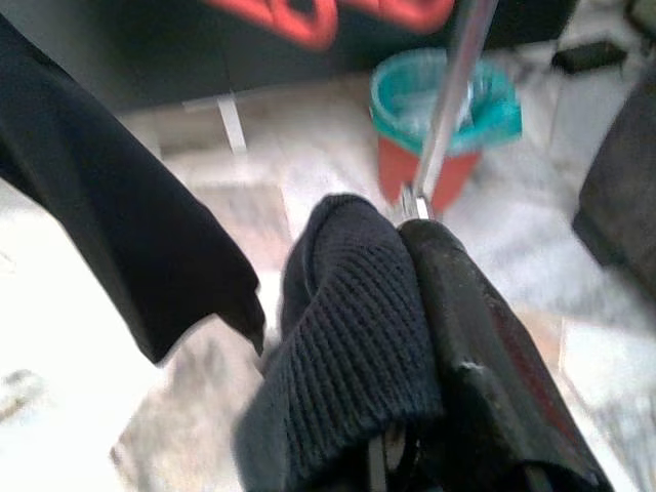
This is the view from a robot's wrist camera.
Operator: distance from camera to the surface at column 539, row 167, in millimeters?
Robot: Approximately 1017 millimeters.
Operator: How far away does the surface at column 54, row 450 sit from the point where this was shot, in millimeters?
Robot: Depth: 691 millimeters.
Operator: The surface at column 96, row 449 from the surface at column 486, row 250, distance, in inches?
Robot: Roughly 32.4 inches.
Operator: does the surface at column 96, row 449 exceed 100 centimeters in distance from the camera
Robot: no
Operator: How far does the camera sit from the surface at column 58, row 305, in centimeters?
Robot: The depth is 83.4 centimeters.
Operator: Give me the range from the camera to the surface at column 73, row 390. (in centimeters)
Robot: That's 74.3 centimeters.
